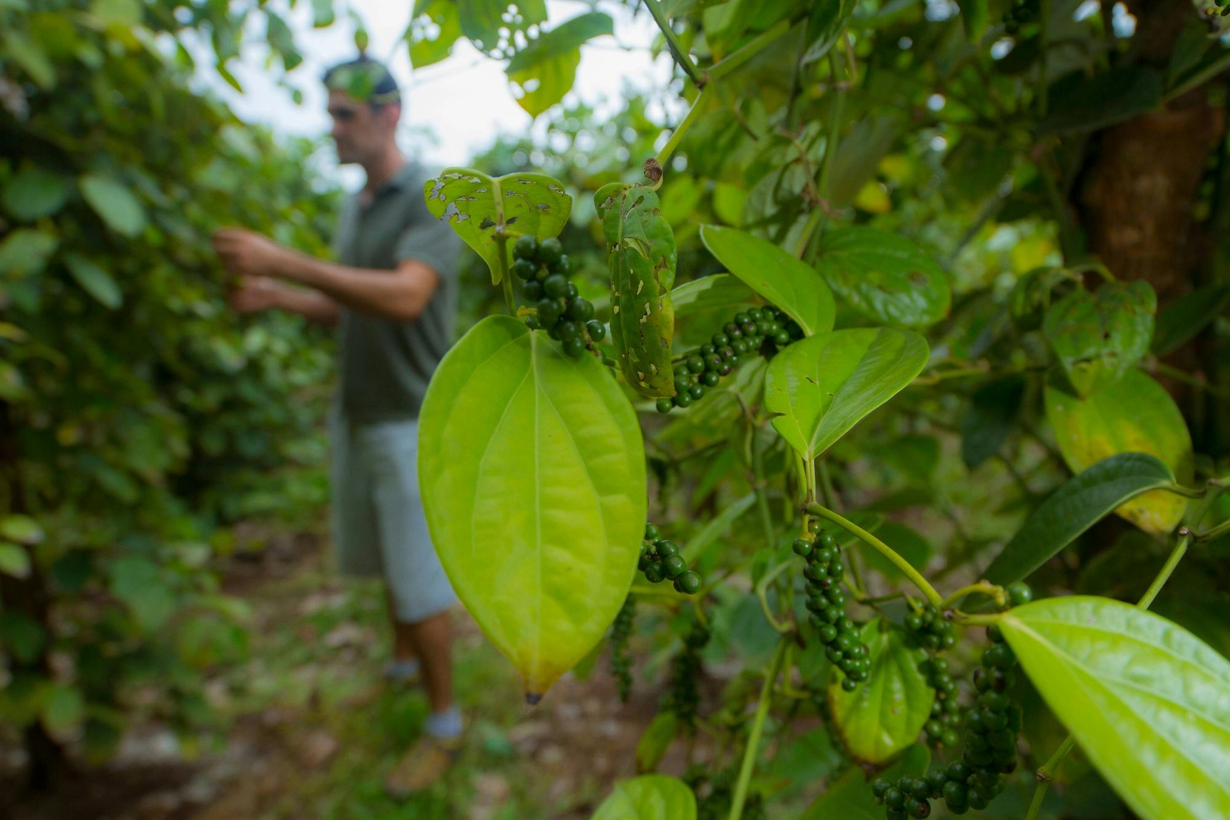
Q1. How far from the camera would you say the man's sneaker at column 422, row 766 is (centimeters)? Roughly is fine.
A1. It's about 193cm away.

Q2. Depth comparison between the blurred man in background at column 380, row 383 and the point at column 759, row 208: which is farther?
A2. Probably the blurred man in background at column 380, row 383.

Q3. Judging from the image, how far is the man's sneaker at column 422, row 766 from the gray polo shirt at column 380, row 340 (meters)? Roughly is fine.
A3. 1.01m

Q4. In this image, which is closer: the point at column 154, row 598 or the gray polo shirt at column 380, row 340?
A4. Looks like the point at column 154, row 598.

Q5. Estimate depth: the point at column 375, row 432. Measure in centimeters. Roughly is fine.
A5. Around 220cm.

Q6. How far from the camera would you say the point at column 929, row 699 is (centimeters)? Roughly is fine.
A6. The point at column 929, row 699 sits about 70cm away.

